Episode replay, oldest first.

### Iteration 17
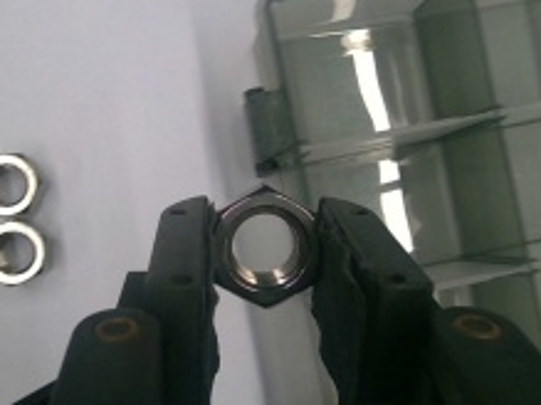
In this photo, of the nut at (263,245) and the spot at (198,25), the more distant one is the spot at (198,25).
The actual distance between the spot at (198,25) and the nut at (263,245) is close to 4.7 inches.
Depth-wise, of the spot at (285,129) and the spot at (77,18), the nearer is the spot at (285,129).

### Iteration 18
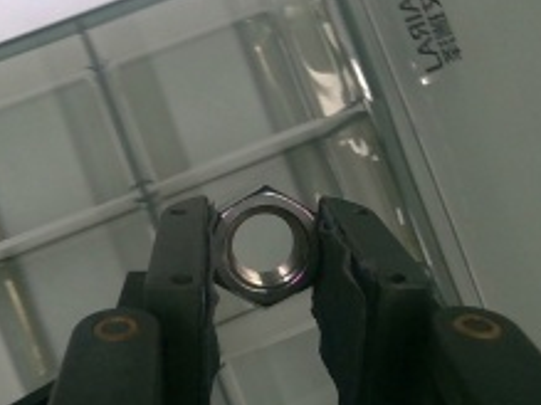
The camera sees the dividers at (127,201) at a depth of 6.9 inches.
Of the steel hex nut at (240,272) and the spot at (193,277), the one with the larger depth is the steel hex nut at (240,272).
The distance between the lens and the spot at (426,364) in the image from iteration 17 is 2.9 inches.
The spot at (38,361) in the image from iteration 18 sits 6.6 inches from the camera.
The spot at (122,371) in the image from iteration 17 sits 2.4 inches from the camera.
